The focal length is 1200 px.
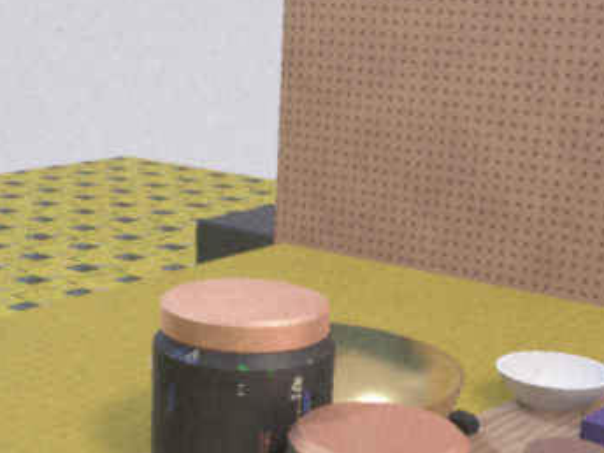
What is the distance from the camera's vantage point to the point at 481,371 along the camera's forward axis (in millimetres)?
925

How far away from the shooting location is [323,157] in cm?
129.0

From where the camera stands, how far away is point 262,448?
0.514 m

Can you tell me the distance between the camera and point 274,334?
1.667 ft

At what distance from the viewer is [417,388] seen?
78.1 cm

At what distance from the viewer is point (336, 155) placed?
1.281m

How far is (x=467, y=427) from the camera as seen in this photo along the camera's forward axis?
0.776m

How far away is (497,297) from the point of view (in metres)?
1.146
